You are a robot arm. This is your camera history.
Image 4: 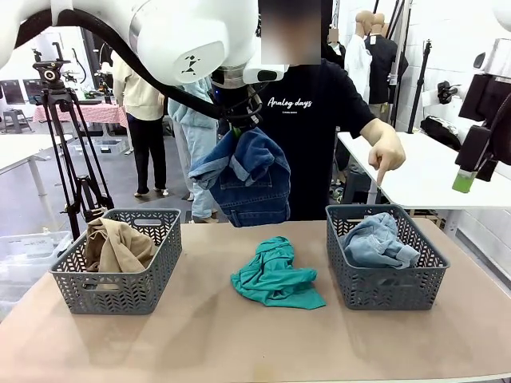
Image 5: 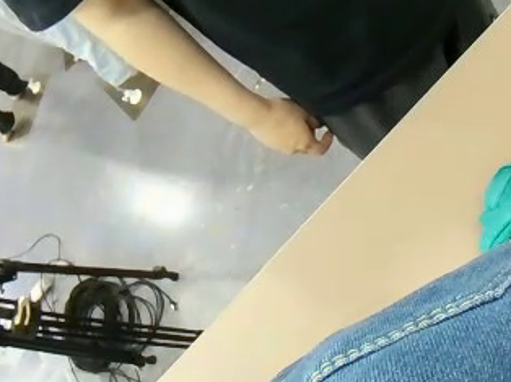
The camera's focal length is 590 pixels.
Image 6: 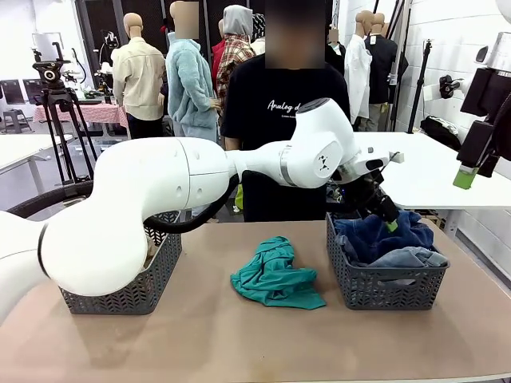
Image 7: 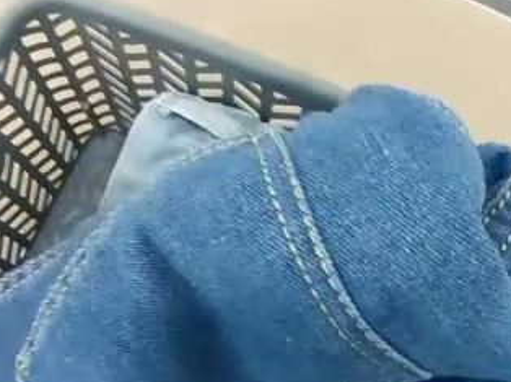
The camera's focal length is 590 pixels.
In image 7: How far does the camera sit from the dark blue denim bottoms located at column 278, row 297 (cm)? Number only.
15
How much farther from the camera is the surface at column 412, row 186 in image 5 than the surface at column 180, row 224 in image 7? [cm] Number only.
42
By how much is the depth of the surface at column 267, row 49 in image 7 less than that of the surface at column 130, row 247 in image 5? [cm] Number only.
173
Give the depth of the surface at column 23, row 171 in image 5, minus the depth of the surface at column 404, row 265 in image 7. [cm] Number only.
259
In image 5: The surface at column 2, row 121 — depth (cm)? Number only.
276
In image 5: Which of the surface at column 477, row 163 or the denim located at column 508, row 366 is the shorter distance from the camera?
denim located at column 508, row 366
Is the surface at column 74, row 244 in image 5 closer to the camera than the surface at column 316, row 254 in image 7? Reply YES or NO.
NO
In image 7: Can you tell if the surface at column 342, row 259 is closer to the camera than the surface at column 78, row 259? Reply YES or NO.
YES
